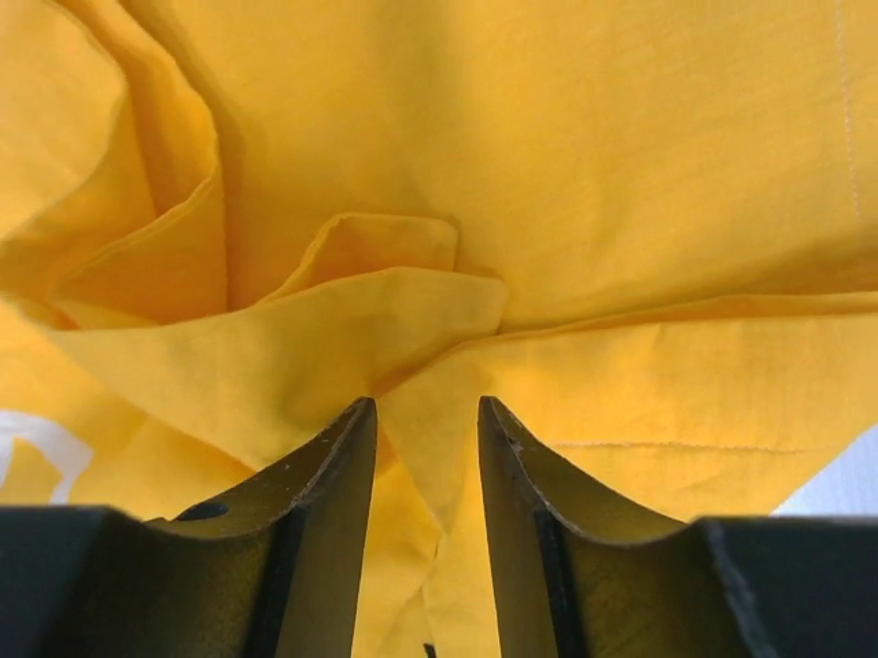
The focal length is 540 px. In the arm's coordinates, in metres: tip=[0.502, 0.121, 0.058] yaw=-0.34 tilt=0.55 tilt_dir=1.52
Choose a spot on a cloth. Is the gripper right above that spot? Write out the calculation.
Cloth: pixel (550, 166)
Spot straight below the gripper: (440, 368)
Gap right in the image ≈ 0.030 m
Gap up in the image ≈ 0.063 m
Image right, in the arm's axes = (cos(yaw), sin(yaw)) = (cos(-0.34), sin(-0.34)) = (0.943, -0.333)
Image up, in the arm's axes = (-sin(yaw), cos(yaw)) = (0.333, 0.943)
Move = gap right × image right + gap up × image up = 0.030 × (0.943, -0.333) + 0.063 × (0.333, 0.943) = (0.049, 0.049) m
Goal = tip + move = (0.502, 0.121) + (0.049, 0.049) = (0.551, 0.170) m
Length of the move = √(0.049² + 0.049²) = 0.069 m
Lined up (within 0.02 m)? 0.069 ≥ 0.02, so no
